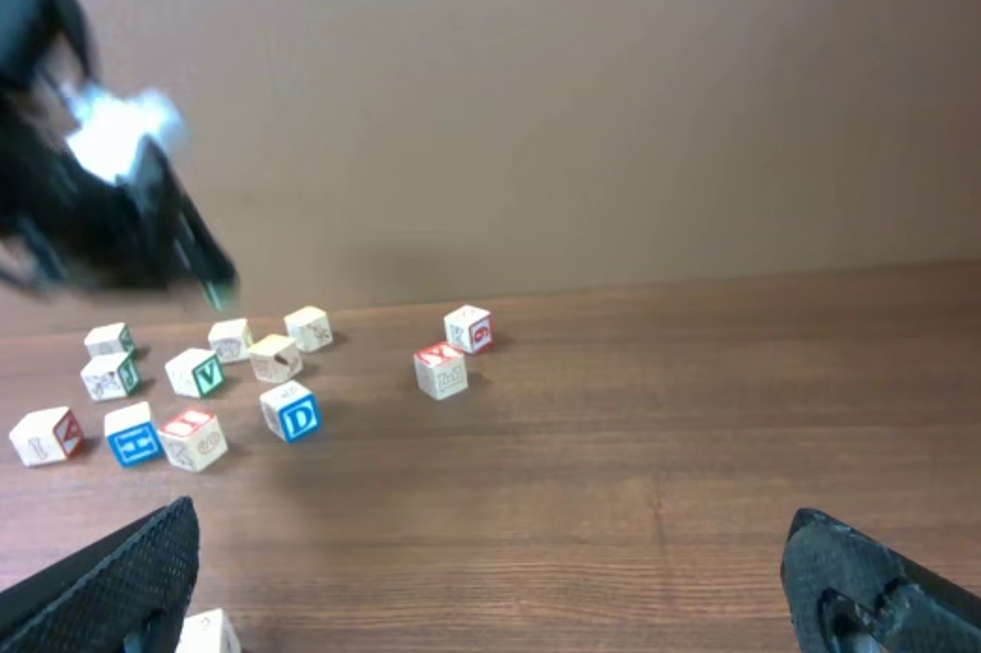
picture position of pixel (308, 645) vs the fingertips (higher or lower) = lower
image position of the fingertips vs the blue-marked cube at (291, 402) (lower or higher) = lower
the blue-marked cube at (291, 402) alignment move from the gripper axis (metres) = 0.146 to the left / 0.168 down
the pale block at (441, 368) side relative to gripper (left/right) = left
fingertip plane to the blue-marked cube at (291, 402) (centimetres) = 29.8
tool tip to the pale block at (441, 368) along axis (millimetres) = 333
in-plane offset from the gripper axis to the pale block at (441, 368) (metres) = 0.040 to the left / 0.160 down
